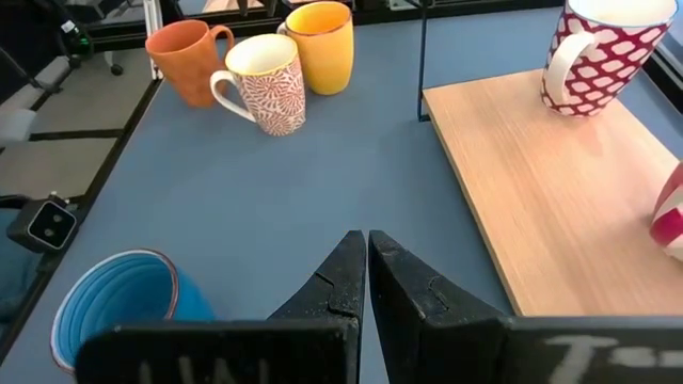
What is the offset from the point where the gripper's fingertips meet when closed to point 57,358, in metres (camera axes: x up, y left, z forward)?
(-0.087, 0.188, 0.108)

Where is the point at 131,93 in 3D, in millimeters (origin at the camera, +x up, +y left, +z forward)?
(635, 1353, 2253)

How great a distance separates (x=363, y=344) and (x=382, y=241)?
0.23 meters

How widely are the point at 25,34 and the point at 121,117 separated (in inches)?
42.66

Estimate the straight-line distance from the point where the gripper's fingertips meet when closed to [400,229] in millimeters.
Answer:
257

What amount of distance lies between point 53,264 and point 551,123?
56.5 cm

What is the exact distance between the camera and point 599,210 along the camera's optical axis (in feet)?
0.98

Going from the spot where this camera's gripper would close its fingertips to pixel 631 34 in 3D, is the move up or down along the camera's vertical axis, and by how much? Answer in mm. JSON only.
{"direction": "up", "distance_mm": 146}

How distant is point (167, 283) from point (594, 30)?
0.42 m

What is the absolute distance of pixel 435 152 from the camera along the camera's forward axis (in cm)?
42.1

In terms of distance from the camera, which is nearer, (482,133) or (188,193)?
(482,133)

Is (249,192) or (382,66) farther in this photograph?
(382,66)

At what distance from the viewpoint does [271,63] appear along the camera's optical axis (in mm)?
431

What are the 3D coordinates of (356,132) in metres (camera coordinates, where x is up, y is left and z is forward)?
(0.076, -0.023, 0.458)

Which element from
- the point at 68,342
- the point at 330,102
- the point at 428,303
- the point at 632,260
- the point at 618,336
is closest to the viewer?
the point at 618,336

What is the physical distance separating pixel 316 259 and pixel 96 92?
264.8 centimetres

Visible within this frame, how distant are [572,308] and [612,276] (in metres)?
0.04

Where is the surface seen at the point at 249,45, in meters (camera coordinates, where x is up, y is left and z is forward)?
(0.182, 0.112, 0.433)

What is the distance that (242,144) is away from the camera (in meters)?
0.47

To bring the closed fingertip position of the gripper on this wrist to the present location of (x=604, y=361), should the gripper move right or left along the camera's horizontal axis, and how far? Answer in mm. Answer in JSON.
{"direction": "right", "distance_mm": 18}

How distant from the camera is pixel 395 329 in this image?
77 millimetres

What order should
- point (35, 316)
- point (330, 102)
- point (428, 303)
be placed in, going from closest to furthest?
point (428, 303)
point (35, 316)
point (330, 102)

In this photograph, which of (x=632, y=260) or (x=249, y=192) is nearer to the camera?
(x=632, y=260)

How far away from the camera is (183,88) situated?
50.7 centimetres

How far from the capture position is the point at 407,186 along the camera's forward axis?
394mm

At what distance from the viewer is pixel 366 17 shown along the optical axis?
625 mm

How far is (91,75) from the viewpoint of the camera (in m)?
2.48
